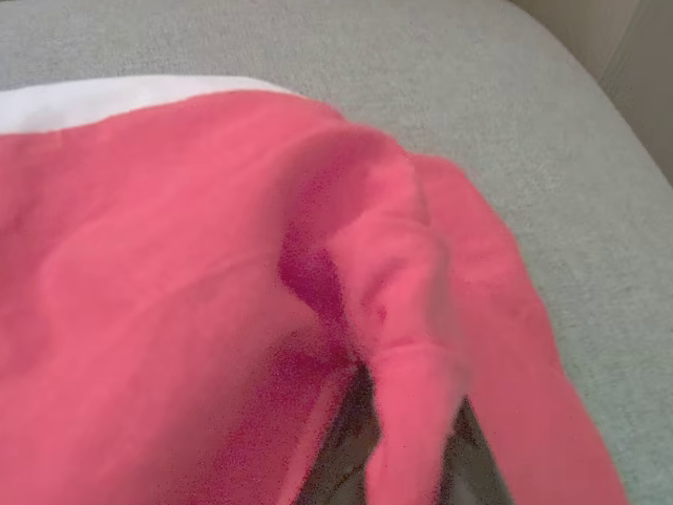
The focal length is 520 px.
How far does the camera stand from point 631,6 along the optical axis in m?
0.309

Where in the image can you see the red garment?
(42,330)

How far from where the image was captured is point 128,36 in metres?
0.277

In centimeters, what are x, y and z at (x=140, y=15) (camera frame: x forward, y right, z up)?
(29.3, -9.8, 11.9)

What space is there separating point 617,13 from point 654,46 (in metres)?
0.034

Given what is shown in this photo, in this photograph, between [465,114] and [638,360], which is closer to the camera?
[638,360]

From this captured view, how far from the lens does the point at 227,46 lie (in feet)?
0.898

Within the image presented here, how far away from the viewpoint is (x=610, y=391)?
16.1 centimetres

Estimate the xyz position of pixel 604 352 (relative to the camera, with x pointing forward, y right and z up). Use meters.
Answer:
(0.171, 0.095, -0.035)

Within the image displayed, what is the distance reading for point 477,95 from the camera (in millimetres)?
264

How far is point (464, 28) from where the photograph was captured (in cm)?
30.8

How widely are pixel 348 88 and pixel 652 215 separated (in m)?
0.151

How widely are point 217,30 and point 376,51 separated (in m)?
0.080

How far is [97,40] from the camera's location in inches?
10.80

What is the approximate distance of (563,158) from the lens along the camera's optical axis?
24.1cm

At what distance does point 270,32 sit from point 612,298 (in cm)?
21.2
